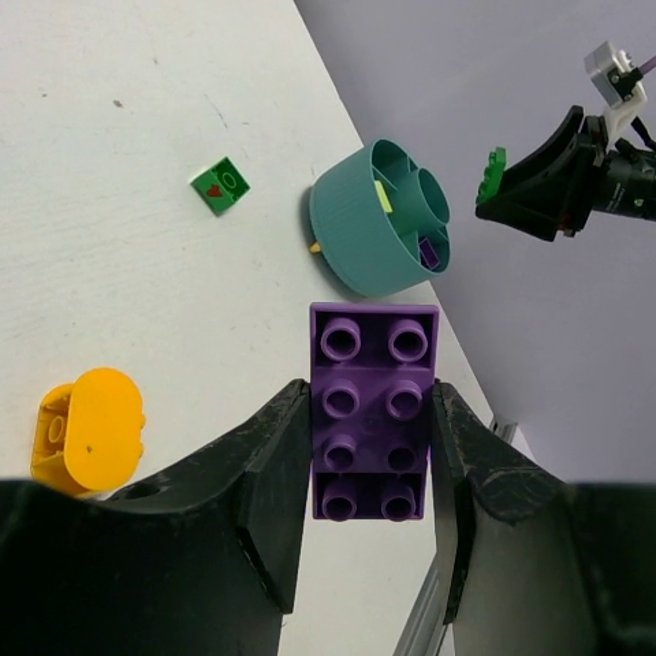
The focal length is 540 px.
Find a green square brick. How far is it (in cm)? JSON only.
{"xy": [220, 185], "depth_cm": 41.9}
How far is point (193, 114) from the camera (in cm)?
45.3
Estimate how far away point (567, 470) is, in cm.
85.9
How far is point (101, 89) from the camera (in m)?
0.38
